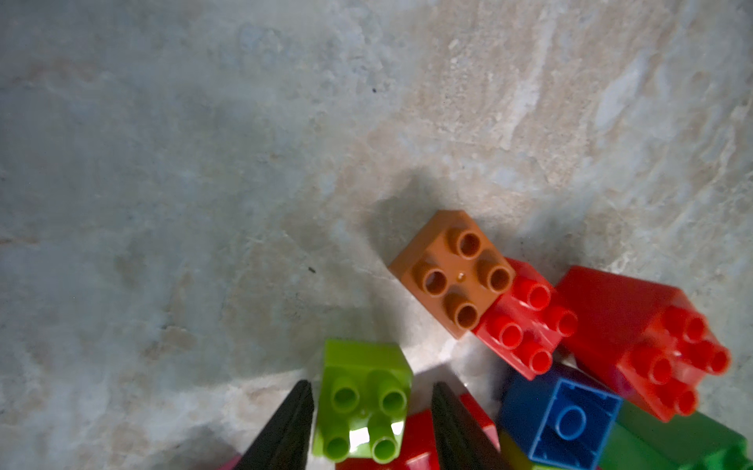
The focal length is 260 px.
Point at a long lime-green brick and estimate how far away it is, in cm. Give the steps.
Position in the image: (367, 369)
Edge pixels: (319, 396), (407, 408)
Apparent span = sqrt((407 - 319)**2 + (408 - 396)**2) = 89 px
True span ~ 3.0 cm
Depth = focal length * true span / apparent span = 260 * 3.0 / 89 = 8.8 cm
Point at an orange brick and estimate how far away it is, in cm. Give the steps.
Position in the image: (451, 266)
Edge pixels: (421, 302), (487, 238)
Apparent span = sqrt((487 - 421)**2 + (302 - 238)**2) = 92 px
True span ~ 3.0 cm
Depth = focal length * true span / apparent span = 260 * 3.0 / 92 = 8.5 cm
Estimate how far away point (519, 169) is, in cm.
11.4
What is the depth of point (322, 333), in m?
0.108
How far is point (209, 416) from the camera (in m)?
0.104
